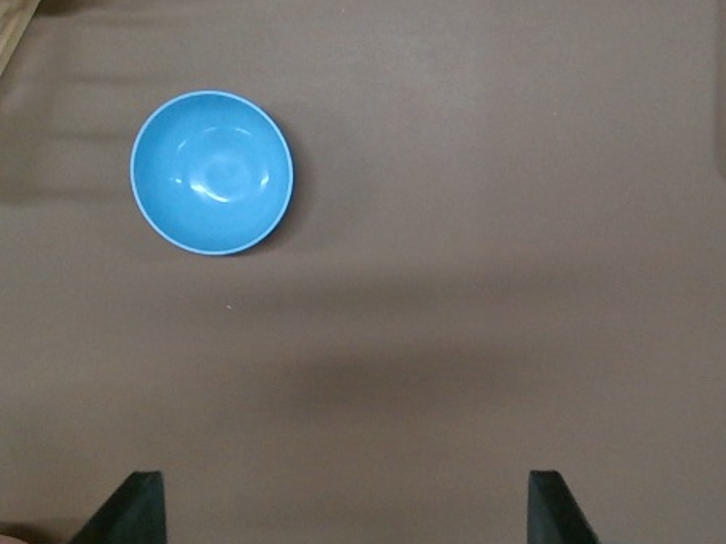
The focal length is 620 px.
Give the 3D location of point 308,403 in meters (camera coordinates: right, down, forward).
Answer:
(-0.051, 0.124, 0.592)

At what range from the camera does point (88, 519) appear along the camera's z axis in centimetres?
62.1

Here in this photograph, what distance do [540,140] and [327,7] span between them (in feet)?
0.724

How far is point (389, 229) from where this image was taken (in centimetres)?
56.0

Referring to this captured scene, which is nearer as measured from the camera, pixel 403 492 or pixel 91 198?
pixel 91 198

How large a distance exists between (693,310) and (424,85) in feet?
1.066

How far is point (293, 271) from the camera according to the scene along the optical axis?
1.870 ft

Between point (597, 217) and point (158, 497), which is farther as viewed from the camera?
point (597, 217)

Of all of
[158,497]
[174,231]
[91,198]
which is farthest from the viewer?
[91,198]

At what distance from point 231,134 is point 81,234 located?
171 millimetres

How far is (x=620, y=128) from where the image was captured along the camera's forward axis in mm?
535

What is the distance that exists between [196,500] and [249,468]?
63 millimetres

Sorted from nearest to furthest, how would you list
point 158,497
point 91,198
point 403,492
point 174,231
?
point 158,497 → point 174,231 → point 91,198 → point 403,492

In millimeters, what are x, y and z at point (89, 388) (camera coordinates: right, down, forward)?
(-259, 111, 598)

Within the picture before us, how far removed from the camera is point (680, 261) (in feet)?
1.817

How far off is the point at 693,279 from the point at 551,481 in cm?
49.2

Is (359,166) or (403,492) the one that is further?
(403,492)

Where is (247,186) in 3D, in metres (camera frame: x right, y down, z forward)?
(-0.101, -0.075, 0.545)

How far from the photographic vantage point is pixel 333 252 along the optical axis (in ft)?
1.855

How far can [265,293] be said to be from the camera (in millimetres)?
575

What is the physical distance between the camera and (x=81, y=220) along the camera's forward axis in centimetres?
57.0

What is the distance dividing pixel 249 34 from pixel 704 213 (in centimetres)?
43.9

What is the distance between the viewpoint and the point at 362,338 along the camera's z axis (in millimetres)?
578
